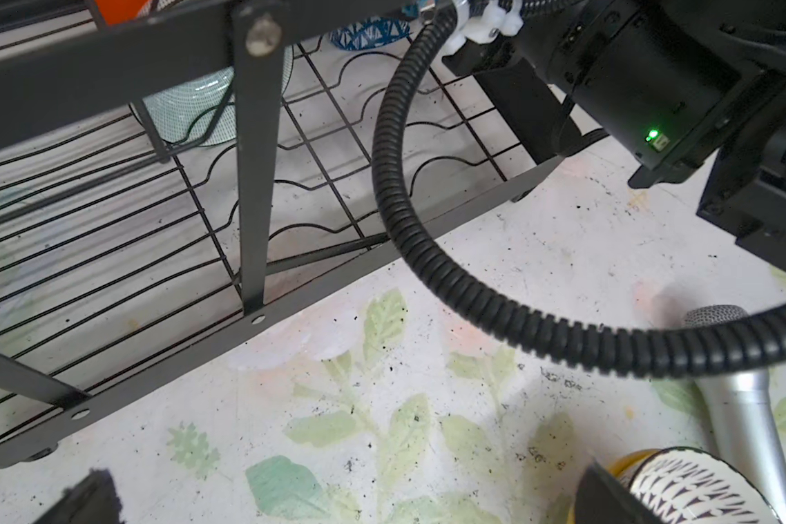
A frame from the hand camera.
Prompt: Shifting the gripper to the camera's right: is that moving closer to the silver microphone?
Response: yes

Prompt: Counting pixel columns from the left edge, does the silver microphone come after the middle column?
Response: yes

